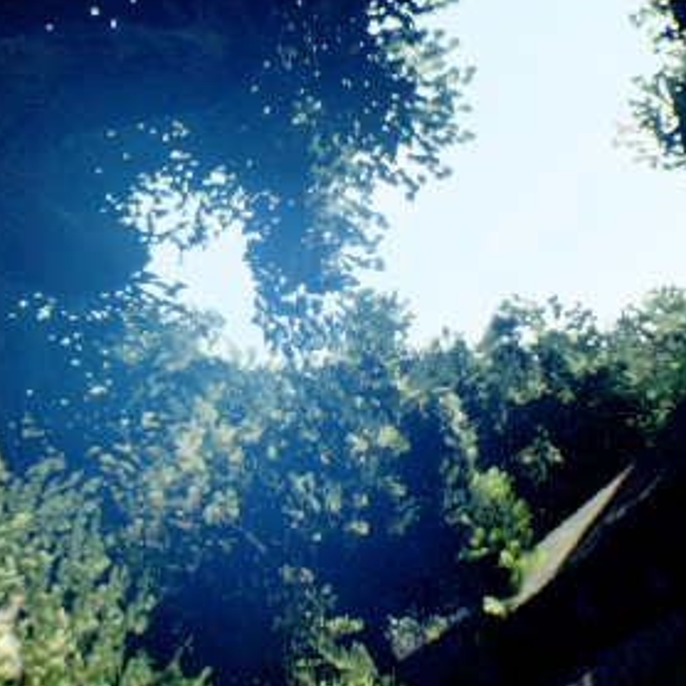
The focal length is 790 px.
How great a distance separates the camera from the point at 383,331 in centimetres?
4617

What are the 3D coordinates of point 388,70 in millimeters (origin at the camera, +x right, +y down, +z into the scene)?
(1264, -7619, 21133)

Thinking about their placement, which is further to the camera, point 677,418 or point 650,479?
point 677,418

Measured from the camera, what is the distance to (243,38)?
15374 millimetres

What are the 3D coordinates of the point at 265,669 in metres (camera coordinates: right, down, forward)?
(-1.84, 7.56, 19.67)

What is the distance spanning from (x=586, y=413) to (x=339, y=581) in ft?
62.6

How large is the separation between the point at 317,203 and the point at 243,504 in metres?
24.4

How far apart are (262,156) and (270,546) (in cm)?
2609

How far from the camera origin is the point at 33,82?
1246cm

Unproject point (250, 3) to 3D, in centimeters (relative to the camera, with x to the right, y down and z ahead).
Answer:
(-194, -715, 1581)

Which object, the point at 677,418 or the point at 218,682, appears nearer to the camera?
the point at 677,418

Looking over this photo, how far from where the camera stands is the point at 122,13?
2167cm

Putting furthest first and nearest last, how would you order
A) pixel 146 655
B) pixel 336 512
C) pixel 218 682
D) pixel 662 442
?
pixel 218 682 > pixel 336 512 > pixel 146 655 > pixel 662 442

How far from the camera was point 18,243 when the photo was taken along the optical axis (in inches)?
534

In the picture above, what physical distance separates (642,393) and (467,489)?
15.9 m

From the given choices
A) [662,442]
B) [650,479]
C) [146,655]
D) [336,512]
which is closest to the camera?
[650,479]

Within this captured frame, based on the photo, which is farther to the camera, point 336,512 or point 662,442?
point 336,512

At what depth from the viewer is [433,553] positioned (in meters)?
43.0

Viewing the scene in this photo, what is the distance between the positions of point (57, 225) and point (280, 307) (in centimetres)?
935

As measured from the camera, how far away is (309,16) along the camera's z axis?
2104 centimetres

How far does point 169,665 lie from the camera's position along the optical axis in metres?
33.8

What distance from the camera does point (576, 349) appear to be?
54083 mm

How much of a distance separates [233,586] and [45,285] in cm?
3208
